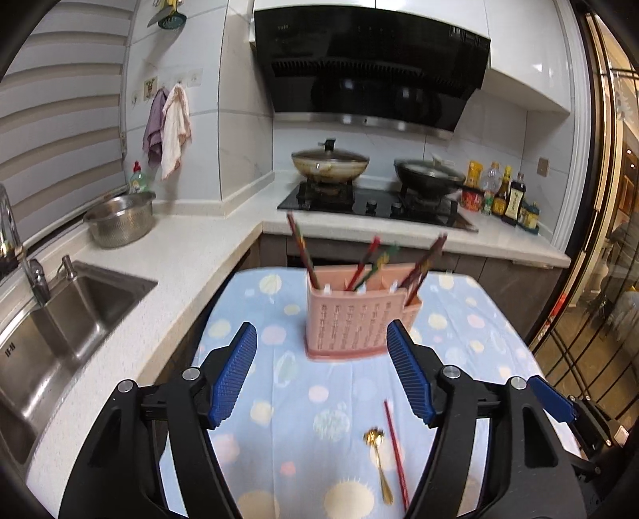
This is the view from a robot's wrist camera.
Question: Given the blue dotted tablecloth at (320, 384) and the red chopstick at (396, 451), return the one farther from the camera.
Answer: Looks like the blue dotted tablecloth.

Question: What's the z-distance of the spot at pixel (229, 450) from the camera?
Answer: Approximately 23.3 cm.

Question: Between the colander at (120, 224) and the red chopstick at (396, 451), how far is it?
Answer: Approximately 81.8 cm.

Question: Compute the depth of the colander at (120, 224) in camera coordinates.
Answer: Maybe 52.9 cm.

Question: In the actual world, the pink slotted utensil holder at (353, 319) is how far from the blue dotted tablecloth at (320, 384)?
Answer: Looks like 11.6 cm.

Question: So how far away from us is the pink slotted utensil holder at (353, 319) in this picture?
Answer: Its depth is about 34.6 cm.

Question: Does the spot at pixel (205, 90) lie beyond 30 cm of the camera?
Answer: Yes

Question: I'd like to know which is nearer the camera: the spot at pixel (425, 191) or the spot at pixel (380, 375).
Answer: Looks like the spot at pixel (380, 375).

